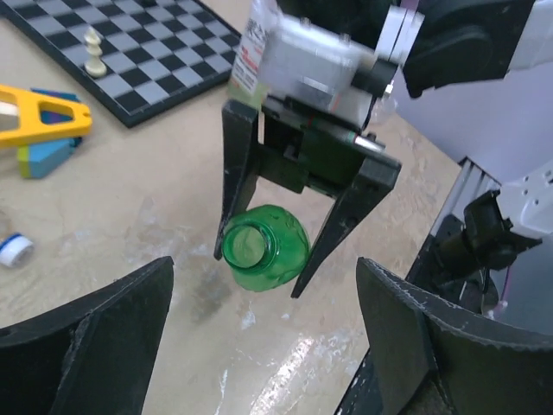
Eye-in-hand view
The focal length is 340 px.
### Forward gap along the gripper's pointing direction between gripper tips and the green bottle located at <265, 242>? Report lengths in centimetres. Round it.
3 cm from the fingertips.

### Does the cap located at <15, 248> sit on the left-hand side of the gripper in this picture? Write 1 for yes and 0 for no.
1

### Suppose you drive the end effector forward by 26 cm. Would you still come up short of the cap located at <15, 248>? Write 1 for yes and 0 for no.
0

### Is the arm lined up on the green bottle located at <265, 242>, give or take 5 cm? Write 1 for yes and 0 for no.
1

